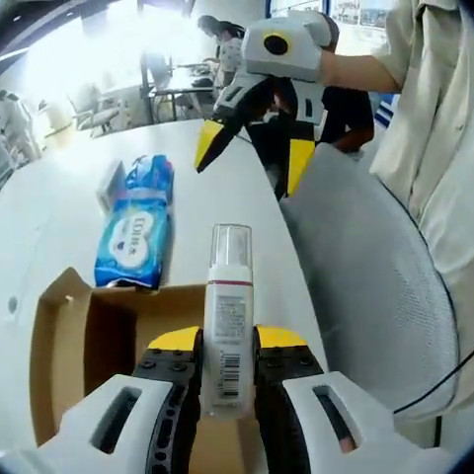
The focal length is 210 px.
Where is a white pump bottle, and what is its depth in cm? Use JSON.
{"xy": [227, 329], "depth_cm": 10.1}
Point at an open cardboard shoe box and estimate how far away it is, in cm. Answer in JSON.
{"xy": [88, 341], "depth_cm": 16.9}
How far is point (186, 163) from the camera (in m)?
0.507
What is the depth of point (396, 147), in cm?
20.5
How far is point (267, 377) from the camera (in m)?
0.062
